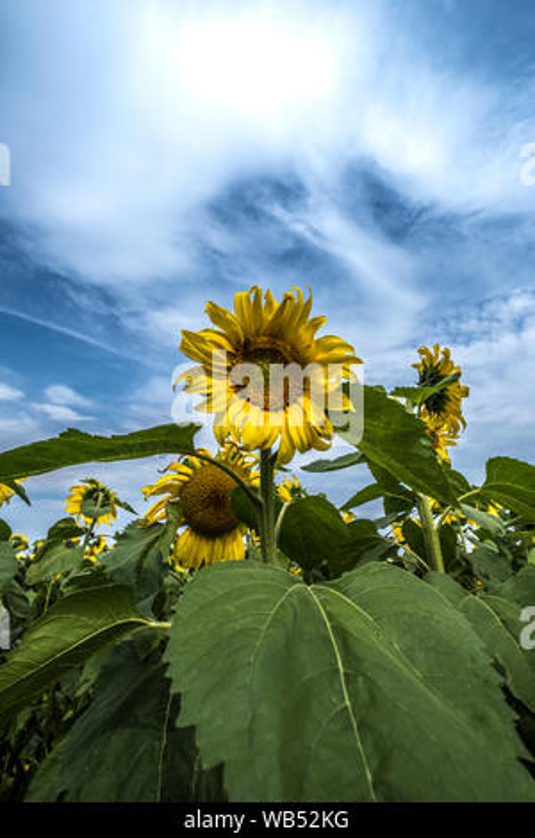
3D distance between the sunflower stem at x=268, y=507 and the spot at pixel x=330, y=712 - 0.359 m
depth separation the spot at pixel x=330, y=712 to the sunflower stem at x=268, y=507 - 0.330 m
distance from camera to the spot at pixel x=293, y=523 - 0.938 m
